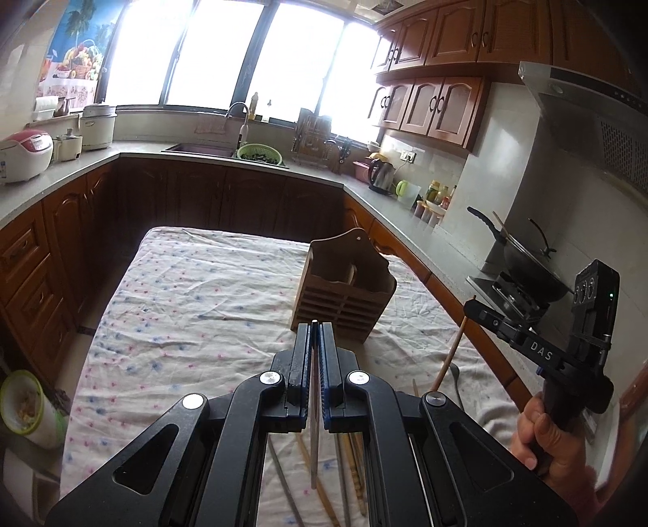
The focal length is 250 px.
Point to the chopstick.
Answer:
(450, 353)

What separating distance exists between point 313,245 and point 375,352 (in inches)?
8.84

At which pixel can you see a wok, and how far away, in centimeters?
(527, 251), 55.4 centimeters

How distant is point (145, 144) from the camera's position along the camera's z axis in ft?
4.280

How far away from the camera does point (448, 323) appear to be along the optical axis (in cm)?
56.9

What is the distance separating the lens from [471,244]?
94.1cm

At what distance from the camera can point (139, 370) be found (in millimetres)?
260

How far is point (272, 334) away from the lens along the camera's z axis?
1.328 feet

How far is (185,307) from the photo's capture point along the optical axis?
0.390m

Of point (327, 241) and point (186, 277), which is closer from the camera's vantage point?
point (327, 241)

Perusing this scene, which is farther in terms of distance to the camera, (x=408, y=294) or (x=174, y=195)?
(x=174, y=195)

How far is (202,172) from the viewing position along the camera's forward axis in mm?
1264

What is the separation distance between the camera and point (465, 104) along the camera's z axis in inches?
34.48

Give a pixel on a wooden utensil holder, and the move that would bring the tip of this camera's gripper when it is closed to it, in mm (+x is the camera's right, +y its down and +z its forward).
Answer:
(344, 284), offset (50, -7, 249)

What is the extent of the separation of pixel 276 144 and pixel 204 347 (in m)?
1.772

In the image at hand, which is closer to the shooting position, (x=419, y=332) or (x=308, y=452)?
(x=308, y=452)

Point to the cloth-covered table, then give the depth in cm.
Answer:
[182,316], 36.9 cm

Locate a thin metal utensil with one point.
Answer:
(314,446)

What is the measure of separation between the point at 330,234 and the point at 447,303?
40.28 inches

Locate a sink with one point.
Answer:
[199, 149]

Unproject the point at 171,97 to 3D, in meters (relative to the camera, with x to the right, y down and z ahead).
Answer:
(-1.173, -1.406, 1.493)

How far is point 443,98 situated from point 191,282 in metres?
1.459

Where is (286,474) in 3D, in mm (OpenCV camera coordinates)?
(-29, 239, 211)
